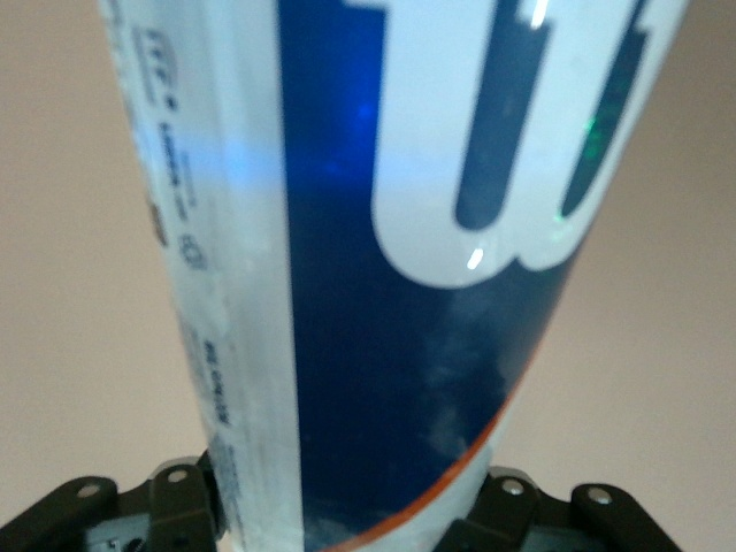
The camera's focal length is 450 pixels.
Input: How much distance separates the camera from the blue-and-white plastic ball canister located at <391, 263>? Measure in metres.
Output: Maybe 0.058 metres.
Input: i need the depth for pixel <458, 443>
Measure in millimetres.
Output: It's roughly 81 millimetres from the lens.
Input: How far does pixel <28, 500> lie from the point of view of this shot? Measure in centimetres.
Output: About 31.4 centimetres.
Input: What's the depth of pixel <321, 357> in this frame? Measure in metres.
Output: Looks like 0.064 metres.
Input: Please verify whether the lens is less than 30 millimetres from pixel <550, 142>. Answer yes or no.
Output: No
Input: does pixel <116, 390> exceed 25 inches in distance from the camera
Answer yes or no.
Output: No
